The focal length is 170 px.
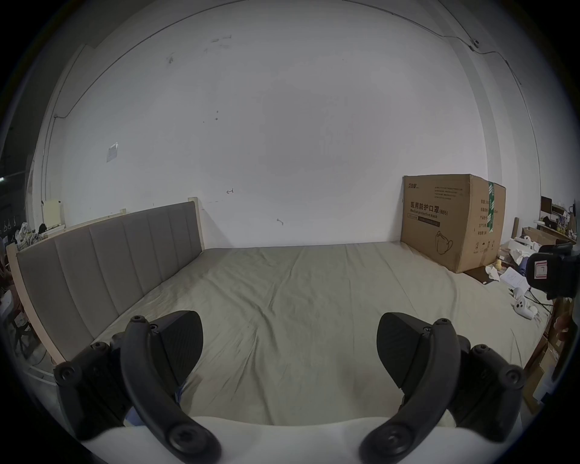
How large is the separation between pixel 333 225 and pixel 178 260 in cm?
99.7

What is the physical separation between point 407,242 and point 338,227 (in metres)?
0.542

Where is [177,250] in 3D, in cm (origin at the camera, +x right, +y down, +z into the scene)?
(-63.3, 10.0, 82.8)

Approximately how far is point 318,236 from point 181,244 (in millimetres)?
881

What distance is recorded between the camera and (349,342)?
361mm

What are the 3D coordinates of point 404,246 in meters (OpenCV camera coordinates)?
(0.777, 0.097, 1.004)

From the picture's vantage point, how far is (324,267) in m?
0.806

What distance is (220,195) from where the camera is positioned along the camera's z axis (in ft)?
3.608

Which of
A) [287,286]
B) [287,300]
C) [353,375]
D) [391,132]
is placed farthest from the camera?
[391,132]

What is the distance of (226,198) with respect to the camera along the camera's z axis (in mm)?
1106

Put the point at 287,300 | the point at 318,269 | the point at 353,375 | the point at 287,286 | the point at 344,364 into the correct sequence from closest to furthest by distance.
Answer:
the point at 353,375, the point at 344,364, the point at 287,300, the point at 287,286, the point at 318,269

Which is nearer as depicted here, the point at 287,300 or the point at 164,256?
the point at 287,300

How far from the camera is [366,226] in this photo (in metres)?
1.150

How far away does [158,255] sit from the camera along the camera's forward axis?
0.666 meters

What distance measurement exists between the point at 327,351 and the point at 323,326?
0.292 ft

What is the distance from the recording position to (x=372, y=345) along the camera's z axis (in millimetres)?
337

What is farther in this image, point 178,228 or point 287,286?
point 178,228

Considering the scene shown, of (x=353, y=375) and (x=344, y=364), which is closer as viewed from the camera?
(x=353, y=375)

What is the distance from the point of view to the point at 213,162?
1.043m

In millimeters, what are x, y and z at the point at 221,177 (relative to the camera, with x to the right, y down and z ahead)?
(-467, -374, 1071)

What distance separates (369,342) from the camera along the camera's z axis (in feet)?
1.144

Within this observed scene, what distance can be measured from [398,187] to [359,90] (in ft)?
2.568

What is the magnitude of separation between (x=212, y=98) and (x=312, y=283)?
1375 mm
